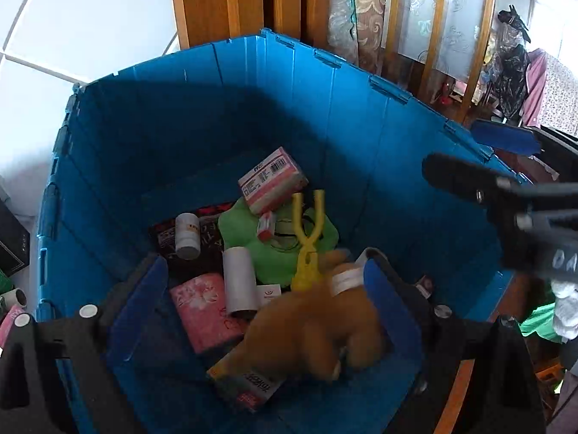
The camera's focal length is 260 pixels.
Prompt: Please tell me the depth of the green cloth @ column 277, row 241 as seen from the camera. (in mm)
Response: That's 429 mm.

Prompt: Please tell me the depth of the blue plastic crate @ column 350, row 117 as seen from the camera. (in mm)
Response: That's 350 mm.

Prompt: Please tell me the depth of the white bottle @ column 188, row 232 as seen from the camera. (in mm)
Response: That's 443 mm.

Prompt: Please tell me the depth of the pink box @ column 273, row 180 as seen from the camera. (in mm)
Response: That's 469 mm.

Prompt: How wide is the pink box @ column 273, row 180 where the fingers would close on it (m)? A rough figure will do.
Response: It's about 0.11 m across.

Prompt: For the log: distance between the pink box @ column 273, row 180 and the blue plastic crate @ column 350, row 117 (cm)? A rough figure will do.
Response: Roughly 18 cm.

